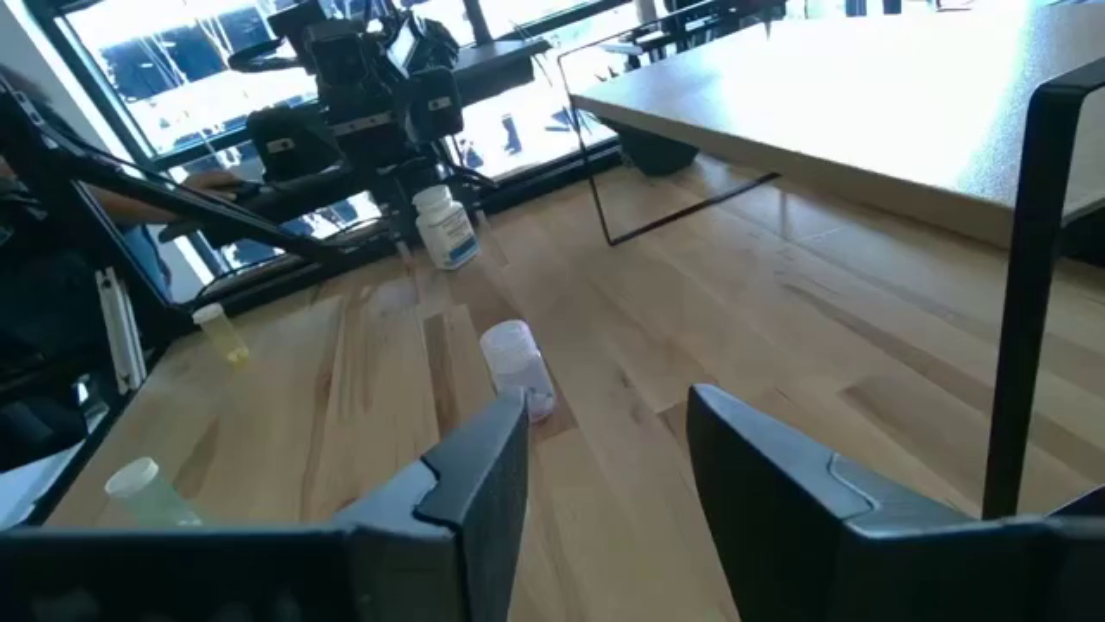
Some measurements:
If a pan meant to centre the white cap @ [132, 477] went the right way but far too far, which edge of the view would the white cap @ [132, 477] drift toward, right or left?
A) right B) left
A)

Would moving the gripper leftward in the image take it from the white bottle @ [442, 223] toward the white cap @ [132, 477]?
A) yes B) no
A)

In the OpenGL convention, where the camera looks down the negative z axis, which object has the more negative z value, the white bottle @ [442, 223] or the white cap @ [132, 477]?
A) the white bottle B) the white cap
A)

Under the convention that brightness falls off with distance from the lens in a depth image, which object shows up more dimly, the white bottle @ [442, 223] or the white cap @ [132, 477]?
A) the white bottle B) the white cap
A)

